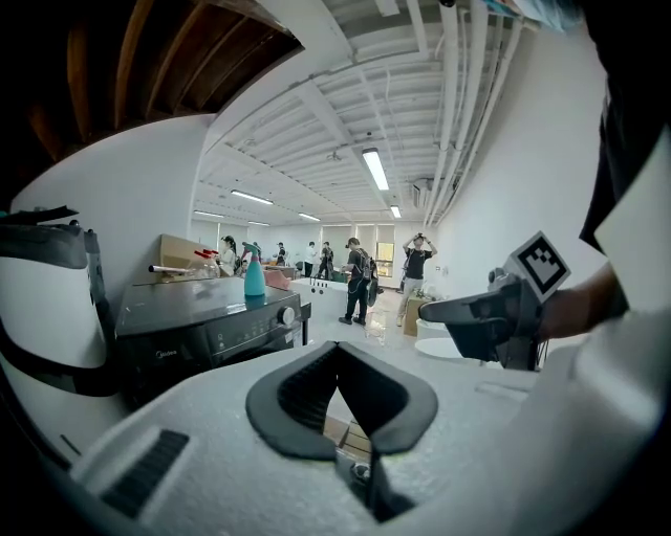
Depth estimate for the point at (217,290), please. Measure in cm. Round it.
55 centimetres
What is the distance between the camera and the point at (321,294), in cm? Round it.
325 centimetres
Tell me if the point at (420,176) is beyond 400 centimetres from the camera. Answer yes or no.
no
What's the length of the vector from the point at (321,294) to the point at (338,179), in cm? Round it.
250 centimetres
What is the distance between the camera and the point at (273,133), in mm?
1714 millimetres
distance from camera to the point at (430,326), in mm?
1934 millimetres
